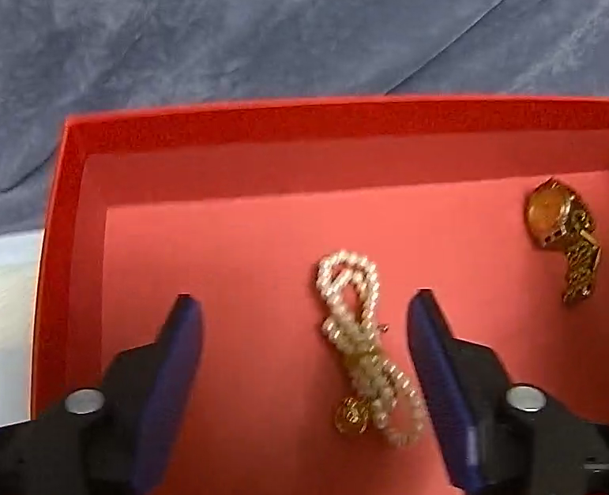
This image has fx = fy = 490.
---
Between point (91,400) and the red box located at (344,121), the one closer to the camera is point (91,400).
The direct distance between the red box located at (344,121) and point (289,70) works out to 411mm.
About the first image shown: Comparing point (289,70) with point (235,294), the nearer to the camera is point (235,294).
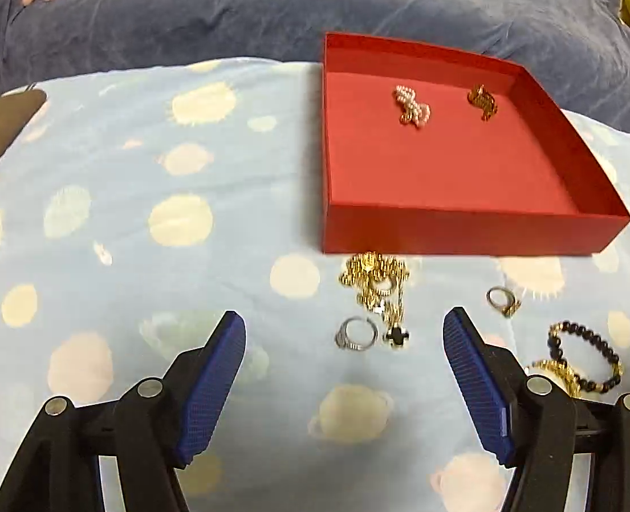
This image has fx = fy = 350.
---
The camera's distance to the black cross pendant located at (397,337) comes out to 192mm.
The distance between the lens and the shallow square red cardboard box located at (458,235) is 204mm.
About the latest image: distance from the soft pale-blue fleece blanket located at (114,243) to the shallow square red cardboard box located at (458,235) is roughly 221mm
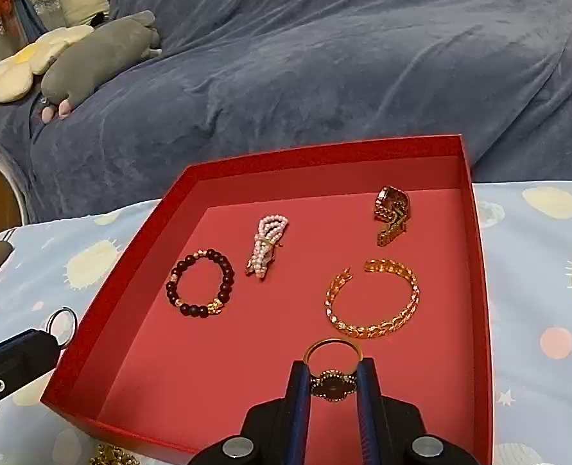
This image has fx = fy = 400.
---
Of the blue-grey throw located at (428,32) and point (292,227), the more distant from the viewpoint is the blue-grey throw located at (428,32).
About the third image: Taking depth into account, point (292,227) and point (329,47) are 538mm apart.
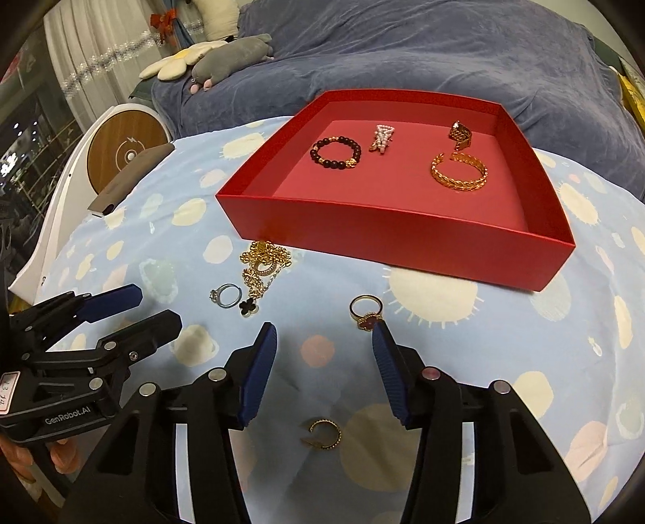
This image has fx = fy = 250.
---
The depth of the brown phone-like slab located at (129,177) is 358mm.
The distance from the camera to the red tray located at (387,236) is 138mm.
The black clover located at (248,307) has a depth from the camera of 160mm.
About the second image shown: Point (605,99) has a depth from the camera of 696mm.
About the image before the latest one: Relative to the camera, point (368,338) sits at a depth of 217mm.
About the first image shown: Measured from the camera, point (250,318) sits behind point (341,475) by 21mm.
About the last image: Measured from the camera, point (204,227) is 223mm away.
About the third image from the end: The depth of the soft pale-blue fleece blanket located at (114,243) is 209mm.
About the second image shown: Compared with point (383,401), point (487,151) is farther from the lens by 119mm.
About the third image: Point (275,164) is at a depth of 327mm.
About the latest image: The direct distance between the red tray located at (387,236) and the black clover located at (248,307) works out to 101mm.
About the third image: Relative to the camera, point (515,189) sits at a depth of 280mm.
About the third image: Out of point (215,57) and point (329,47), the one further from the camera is point (215,57).
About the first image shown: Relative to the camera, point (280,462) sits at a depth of 140mm.
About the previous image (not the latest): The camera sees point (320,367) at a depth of 212mm.
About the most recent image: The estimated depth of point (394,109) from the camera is 270mm.
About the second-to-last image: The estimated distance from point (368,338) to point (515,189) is 181mm.
